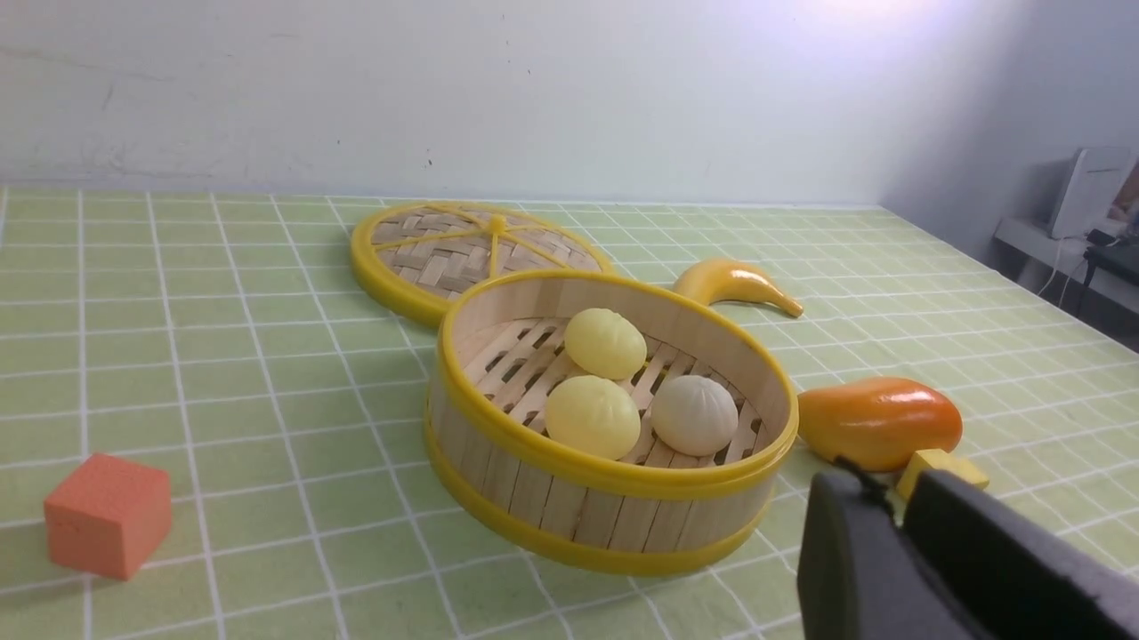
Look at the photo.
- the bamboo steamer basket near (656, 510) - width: 194 mm.
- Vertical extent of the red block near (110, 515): 34 mm.
